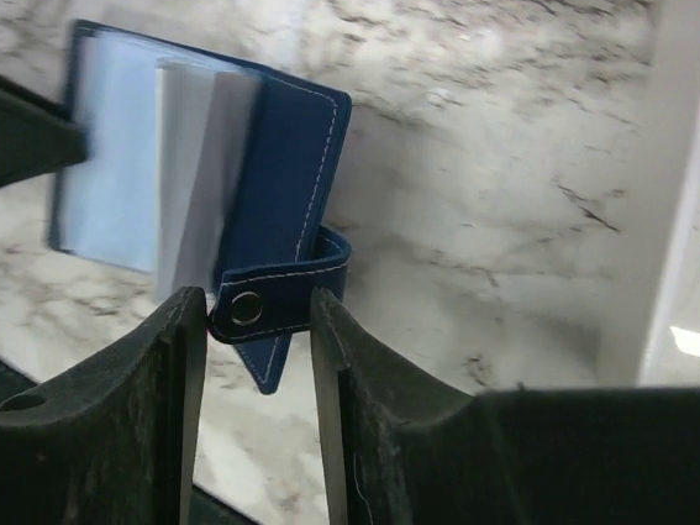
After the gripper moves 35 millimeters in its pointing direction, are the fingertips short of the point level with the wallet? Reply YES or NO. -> YES
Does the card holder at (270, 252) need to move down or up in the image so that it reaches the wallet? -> up
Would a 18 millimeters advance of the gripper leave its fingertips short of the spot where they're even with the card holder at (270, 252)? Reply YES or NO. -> YES
